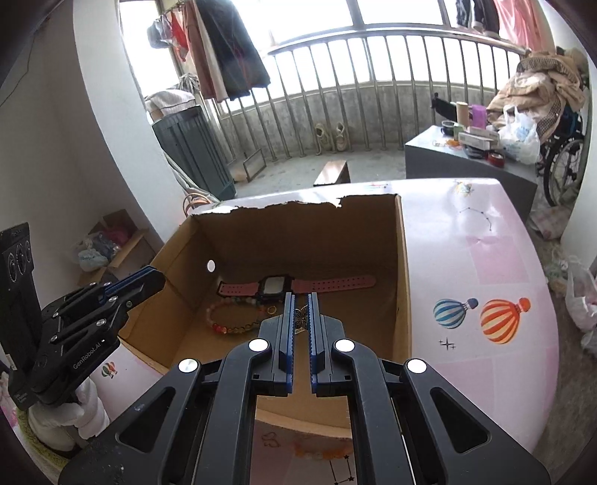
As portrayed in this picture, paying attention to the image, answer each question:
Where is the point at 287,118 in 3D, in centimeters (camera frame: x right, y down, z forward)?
(-15.2, -109.3, 175.9)

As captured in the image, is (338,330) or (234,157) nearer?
(338,330)

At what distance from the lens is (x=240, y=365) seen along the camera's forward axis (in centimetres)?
6.7

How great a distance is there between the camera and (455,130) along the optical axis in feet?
2.29

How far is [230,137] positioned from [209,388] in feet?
7.71

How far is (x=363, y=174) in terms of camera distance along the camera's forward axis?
1474 mm

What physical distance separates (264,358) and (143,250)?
1274 mm

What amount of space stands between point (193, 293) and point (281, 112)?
186.2 cm

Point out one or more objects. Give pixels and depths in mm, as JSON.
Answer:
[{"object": "cardboard box", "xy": [403, 261], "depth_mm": 160}, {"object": "watch", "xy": [276, 285], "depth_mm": 298}]

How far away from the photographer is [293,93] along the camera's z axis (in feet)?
5.19

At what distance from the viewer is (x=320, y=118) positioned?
1695 millimetres

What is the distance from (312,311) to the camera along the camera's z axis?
103 millimetres

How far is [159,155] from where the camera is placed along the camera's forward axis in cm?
92.4

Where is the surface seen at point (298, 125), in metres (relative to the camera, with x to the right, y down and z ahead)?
(-0.055, -1.039, 1.785)

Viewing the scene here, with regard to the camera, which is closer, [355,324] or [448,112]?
[355,324]

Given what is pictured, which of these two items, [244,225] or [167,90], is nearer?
[244,225]

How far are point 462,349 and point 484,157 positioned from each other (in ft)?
2.36

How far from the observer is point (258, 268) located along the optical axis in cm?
34.7
